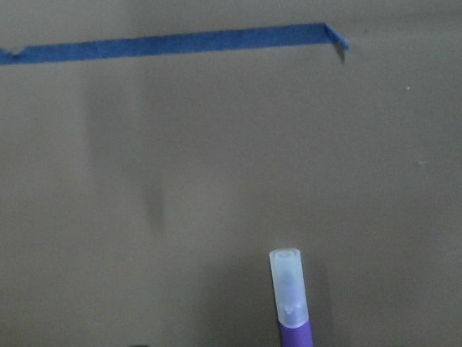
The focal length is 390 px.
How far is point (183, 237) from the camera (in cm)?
21.5
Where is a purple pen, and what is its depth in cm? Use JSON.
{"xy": [286, 267], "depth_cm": 19.5}
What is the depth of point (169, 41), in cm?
20.5
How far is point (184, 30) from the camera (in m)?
0.203
